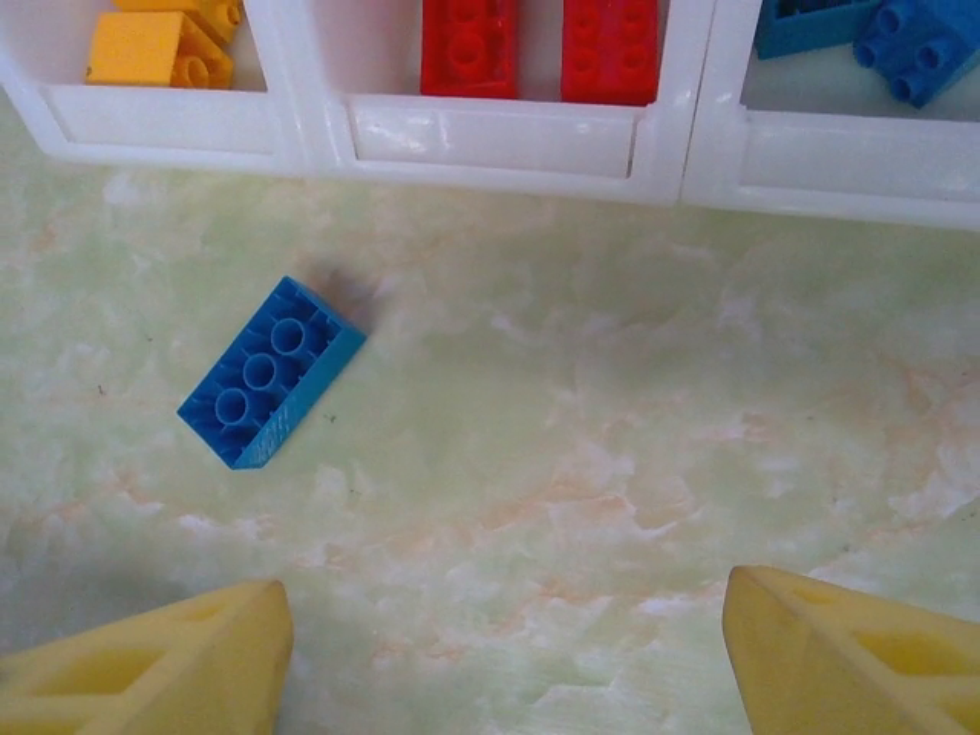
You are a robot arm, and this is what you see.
Does reaching the blue lego seen at 291,351 mean moving the hand left or right? Left, I think.
How far must you still advance to be level with the red lego seen at 467,34 (millimetres)? 168 mm from the fingertips.
The red lego seen at 467,34: left or right of the hand? Left, that's it.
Determine the vertical component, in the gripper camera image, of the red lego seen at 467,34's offset from the gripper's pointing line. Use millimetres. Target offset 91 mm up.
Advance the TCP 60 mm along its approach direction: would it remain short of the blue lego seen at 291,351? yes
